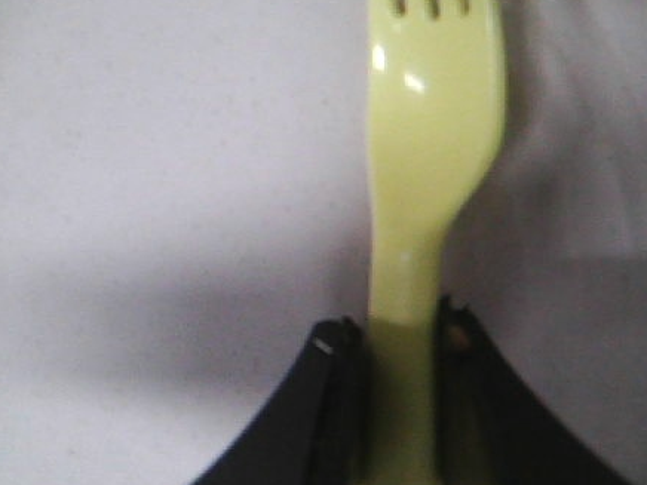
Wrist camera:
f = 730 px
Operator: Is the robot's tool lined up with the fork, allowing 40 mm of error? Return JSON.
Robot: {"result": false}
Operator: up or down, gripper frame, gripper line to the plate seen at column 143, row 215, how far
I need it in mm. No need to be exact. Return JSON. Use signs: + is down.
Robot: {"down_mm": -19}
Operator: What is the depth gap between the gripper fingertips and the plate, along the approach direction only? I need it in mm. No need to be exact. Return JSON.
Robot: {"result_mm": 19}
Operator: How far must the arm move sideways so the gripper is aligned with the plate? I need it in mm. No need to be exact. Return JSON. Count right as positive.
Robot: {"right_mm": -45}
